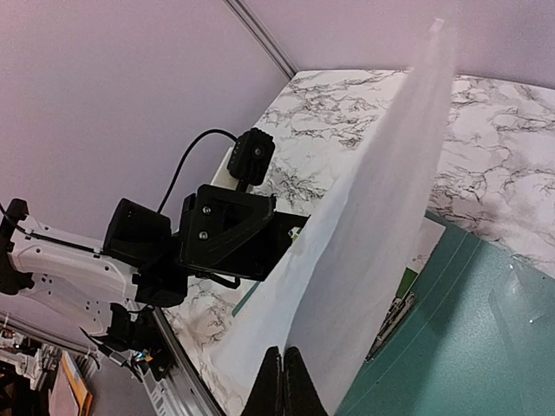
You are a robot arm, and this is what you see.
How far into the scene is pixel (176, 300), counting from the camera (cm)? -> around 33.9 cm
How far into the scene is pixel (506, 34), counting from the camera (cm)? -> around 31.1 cm
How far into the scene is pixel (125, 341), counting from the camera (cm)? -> around 48.4 cm
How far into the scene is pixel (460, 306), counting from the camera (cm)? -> around 28.0 cm
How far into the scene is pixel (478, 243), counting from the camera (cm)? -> around 30.2 cm
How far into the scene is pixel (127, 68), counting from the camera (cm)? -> around 55.7 cm
